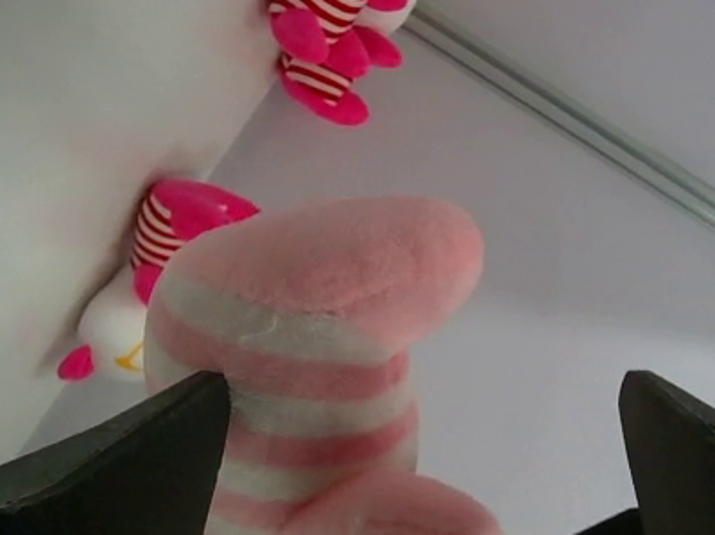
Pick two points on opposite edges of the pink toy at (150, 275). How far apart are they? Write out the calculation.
Actual size ≈ 19.2 cm
Edge pixels: (78, 380), (212, 186)
Apparent size = sqrt((212 - 78)^2 + (380 - 186)^2) = 236 px
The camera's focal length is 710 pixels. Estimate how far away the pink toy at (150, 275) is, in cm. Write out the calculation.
Depth = focal length * actual size / apparent size = 710 * 19.2 / 236 = 57.8 cm
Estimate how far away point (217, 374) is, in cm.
14.6
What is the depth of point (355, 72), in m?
0.623
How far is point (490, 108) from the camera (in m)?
0.779
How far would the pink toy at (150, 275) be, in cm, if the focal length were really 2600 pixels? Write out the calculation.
Depth = focal length * actual size / apparent size = 2600 * 19.2 / 236 = 211.5 cm
